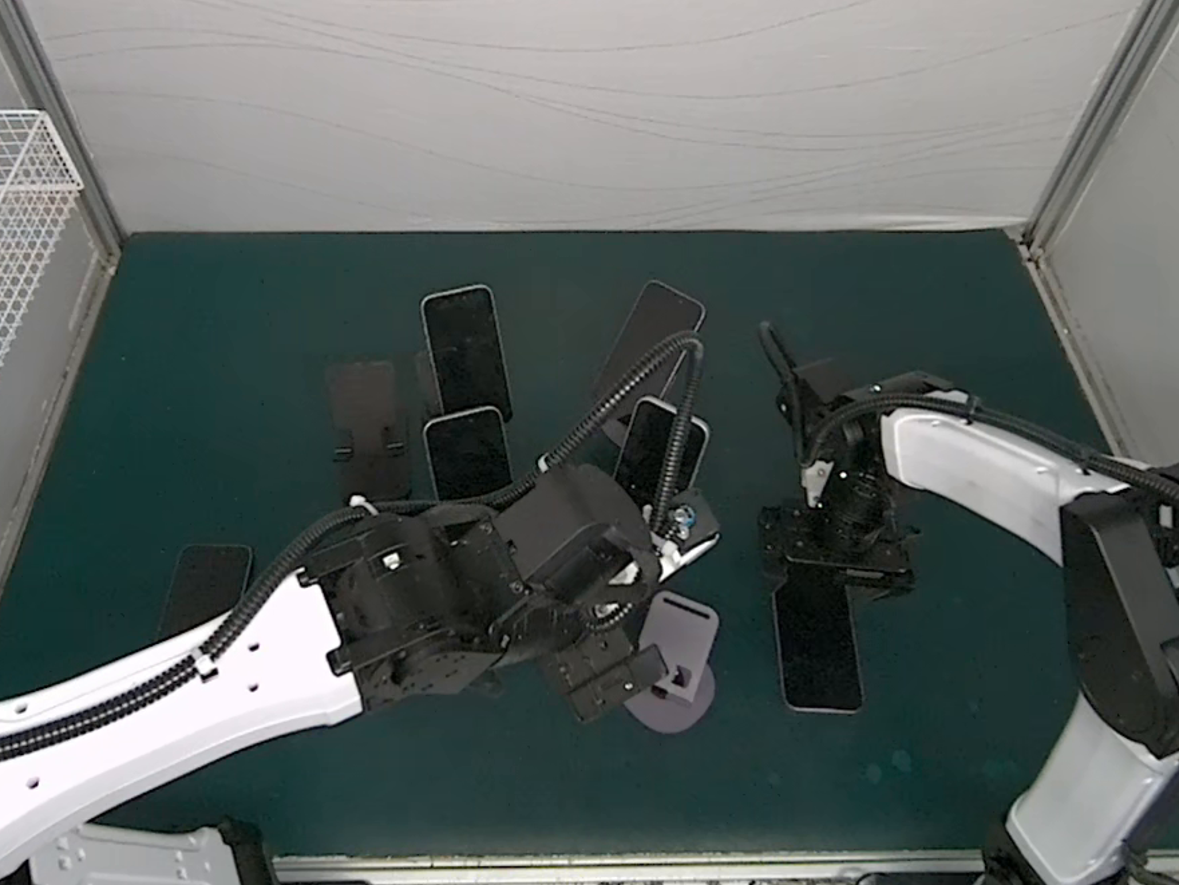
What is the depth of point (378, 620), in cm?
46.5
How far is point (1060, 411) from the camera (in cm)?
109.9
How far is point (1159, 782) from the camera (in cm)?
55.3
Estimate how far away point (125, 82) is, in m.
1.089
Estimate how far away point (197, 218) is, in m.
1.258
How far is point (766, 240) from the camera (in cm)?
126.3
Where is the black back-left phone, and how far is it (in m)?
(462, 326), 0.959 m
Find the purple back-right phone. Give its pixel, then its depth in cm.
(664, 324), 100.3 cm
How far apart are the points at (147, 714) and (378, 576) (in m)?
0.115
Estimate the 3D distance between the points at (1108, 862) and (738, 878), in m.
0.282
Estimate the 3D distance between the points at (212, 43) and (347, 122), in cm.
16.9
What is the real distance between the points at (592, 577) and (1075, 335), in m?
0.951
